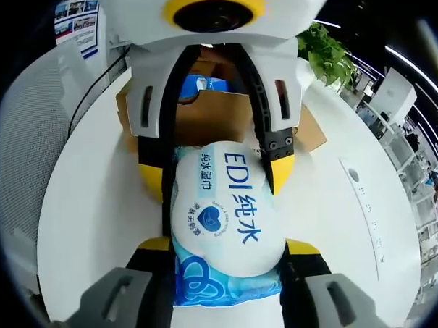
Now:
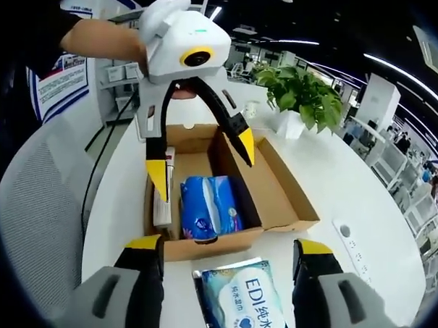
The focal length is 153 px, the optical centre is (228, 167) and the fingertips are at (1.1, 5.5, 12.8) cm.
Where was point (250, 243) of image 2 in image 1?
[242, 130]
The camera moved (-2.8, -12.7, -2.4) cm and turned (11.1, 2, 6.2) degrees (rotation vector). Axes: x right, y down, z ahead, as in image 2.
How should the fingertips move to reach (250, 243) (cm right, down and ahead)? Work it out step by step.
Same point in image 1: (242, 130)
Lens distortion: too large to triangulate
Depth: about 21.3 cm
Right of the camera: about 3.4 cm
Down from the camera: about 11.6 cm
Offset = (right, down, depth) - fingertips = (3.4, 11.6, 21.3) - (1.1, 5.5, 12.8) = (2.3, 6.1, 8.5) cm
Between the fingers? no
